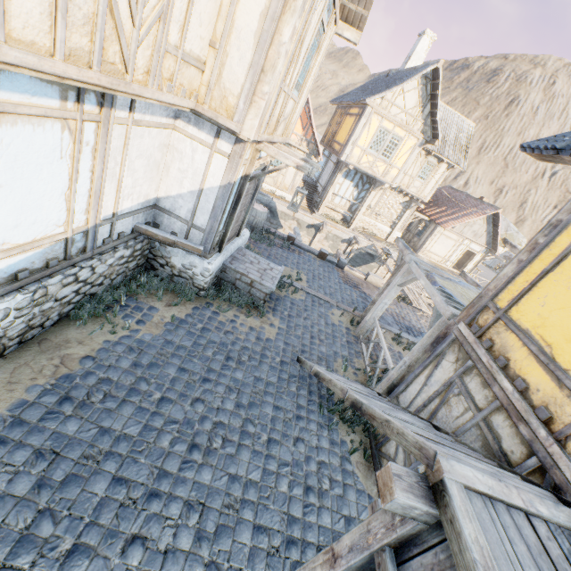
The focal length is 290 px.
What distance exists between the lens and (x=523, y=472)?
3.24 metres

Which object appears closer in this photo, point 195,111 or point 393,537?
point 393,537

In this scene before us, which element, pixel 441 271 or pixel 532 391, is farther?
pixel 441 271

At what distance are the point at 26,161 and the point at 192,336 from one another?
156 inches

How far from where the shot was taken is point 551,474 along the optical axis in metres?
2.99

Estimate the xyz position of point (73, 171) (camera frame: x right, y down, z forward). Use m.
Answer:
(-3.05, -1.64, 4.11)

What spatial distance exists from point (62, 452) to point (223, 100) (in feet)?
19.2

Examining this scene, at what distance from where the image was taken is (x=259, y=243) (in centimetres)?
1193

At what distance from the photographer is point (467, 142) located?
2100cm

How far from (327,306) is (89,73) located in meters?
8.48

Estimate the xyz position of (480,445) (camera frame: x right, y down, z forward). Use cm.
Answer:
(263, 216, 386)

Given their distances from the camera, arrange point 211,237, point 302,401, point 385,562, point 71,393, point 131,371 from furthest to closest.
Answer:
point 211,237
point 302,401
point 131,371
point 71,393
point 385,562

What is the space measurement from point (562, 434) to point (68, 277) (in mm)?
7118

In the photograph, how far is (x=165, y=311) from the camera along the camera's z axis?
648 centimetres

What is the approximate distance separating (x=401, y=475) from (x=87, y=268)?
5.70m

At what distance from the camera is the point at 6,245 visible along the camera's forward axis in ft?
12.2

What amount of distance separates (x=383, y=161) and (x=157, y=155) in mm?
15245

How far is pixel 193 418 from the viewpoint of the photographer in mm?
4797

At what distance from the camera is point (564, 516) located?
2279 mm

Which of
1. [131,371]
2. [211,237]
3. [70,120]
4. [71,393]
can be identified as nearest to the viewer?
[70,120]

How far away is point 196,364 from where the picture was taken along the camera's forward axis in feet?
18.7

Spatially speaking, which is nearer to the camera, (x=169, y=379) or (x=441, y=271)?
(x=169, y=379)

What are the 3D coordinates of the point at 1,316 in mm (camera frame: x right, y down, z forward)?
(-3894, 422, 3912)
